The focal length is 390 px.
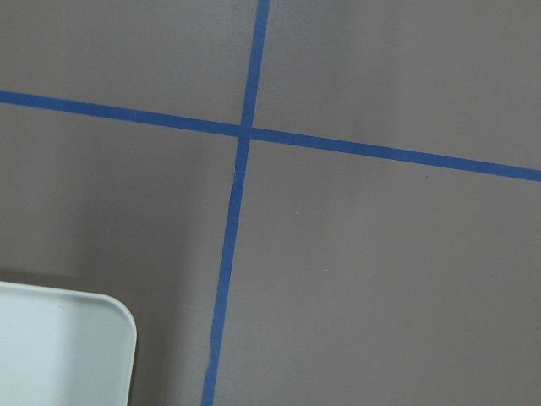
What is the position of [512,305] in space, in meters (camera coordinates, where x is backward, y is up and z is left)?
(-0.351, -0.094, -0.218)

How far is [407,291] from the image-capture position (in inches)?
13.56

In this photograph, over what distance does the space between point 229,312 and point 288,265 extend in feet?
0.212

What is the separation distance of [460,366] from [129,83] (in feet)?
1.248

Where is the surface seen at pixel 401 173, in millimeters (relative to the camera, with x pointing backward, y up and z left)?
(-345, 24, -116)

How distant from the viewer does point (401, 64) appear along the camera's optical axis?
1.132ft

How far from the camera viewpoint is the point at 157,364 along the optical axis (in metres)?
0.329

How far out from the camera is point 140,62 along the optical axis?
0.330 metres

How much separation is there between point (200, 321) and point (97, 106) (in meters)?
0.202

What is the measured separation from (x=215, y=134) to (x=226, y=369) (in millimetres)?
201

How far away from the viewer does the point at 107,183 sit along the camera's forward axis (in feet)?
1.076

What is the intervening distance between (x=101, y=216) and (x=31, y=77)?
130mm

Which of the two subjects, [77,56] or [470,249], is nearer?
[77,56]

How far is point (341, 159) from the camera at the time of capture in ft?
1.119

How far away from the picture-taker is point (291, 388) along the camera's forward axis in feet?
1.106

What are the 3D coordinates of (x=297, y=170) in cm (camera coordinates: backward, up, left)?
(-33.9, 2.7, -2.3)

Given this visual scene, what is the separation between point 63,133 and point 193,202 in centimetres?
12.2

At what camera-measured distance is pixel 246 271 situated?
33.5 cm

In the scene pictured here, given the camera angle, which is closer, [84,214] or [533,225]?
[84,214]

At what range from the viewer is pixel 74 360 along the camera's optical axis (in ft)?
1.054
